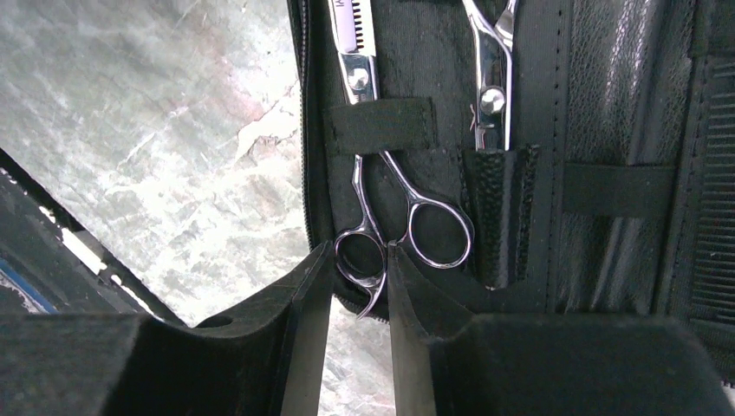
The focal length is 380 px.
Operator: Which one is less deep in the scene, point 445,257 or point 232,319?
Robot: The nearer one is point 232,319.
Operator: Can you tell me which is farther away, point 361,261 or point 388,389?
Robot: Point 388,389 is further away.
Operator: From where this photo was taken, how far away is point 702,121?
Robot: Depth: 10.9 cm.
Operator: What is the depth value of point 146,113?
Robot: Maybe 16.9 cm.
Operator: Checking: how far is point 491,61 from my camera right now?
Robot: Roughly 11.9 cm from the viewpoint.
